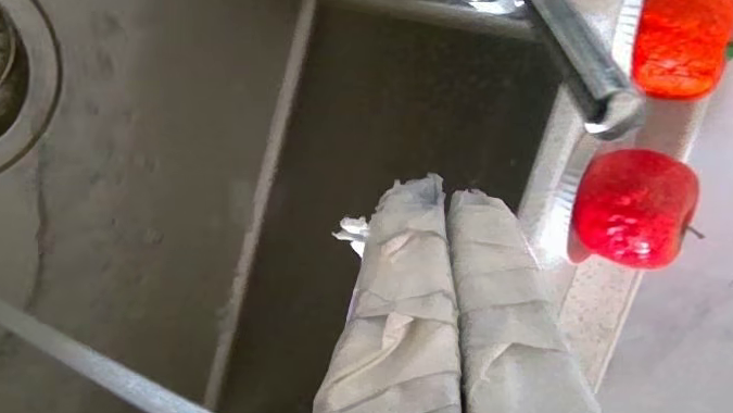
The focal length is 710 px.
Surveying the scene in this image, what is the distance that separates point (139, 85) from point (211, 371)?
24.7 centimetres

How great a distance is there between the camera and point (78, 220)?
44.5cm

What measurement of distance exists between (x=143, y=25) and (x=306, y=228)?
19.7cm

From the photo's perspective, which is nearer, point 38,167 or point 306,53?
point 38,167

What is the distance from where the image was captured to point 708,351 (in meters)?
0.516

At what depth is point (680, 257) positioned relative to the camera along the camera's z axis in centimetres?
52.6

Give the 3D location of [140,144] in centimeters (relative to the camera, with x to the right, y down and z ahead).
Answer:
(-14.8, -4.1, 46.6)

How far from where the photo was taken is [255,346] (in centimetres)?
57.5

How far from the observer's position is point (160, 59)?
456 mm

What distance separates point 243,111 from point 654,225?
11.84 inches

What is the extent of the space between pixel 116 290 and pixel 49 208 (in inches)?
3.36

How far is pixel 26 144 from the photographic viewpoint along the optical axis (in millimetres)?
402

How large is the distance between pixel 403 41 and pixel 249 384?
0.976ft

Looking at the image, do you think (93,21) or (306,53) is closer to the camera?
(93,21)

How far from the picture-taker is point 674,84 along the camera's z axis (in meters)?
0.461

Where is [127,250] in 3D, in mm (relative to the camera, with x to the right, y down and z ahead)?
(-164, 31, 484)

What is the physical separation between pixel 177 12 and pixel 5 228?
0.168 meters

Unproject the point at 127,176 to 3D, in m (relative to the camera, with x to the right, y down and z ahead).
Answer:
(-0.157, -0.019, 0.467)

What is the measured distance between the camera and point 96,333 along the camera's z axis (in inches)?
18.89

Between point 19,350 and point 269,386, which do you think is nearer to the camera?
point 19,350

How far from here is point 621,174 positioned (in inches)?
18.84
